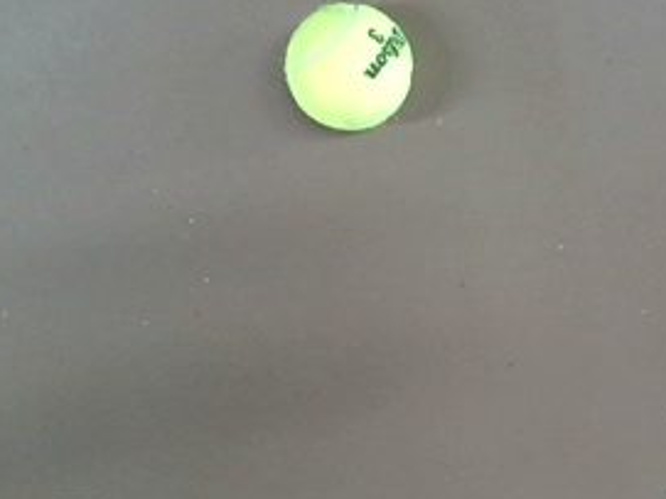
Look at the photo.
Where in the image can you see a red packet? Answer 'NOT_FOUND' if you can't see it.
NOT_FOUND
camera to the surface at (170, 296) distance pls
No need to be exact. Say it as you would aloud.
five hundred ninety-three millimetres
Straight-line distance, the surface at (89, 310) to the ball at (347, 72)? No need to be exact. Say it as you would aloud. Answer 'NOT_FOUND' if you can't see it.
two hundred thirty-one millimetres
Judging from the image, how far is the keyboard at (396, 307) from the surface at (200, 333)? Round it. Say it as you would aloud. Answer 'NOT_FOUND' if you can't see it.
NOT_FOUND
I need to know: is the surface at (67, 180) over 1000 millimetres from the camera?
no
